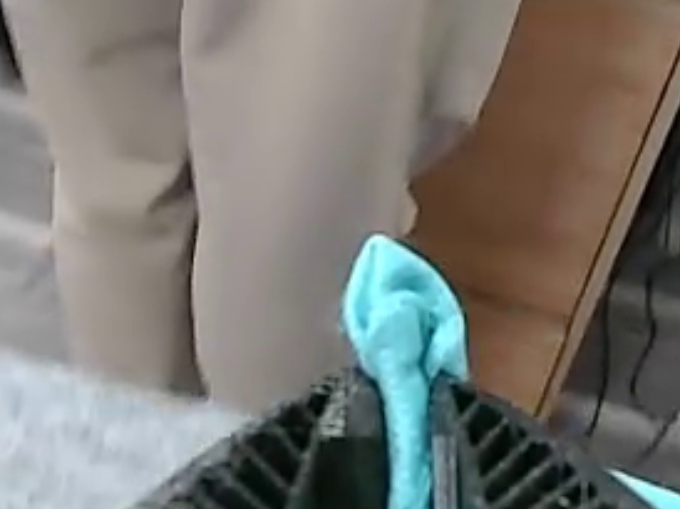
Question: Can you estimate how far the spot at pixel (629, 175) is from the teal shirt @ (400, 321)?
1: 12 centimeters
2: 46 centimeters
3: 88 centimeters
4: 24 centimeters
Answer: 3: 88 centimeters

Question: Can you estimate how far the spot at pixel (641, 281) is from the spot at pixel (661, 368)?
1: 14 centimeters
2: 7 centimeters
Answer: 1: 14 centimeters

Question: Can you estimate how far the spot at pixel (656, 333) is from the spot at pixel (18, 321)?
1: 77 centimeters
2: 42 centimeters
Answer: 1: 77 centimeters

